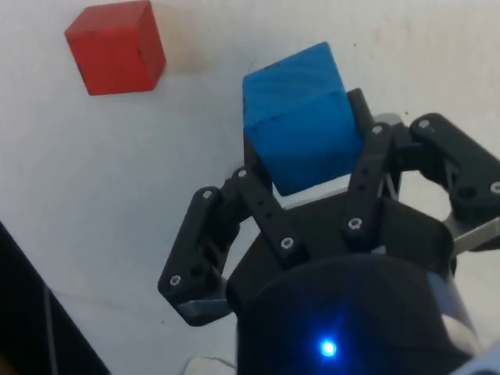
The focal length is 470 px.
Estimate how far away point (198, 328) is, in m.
0.634
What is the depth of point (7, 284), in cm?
59.2
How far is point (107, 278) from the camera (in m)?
0.576
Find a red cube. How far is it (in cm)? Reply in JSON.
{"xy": [113, 38], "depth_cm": 32.4}
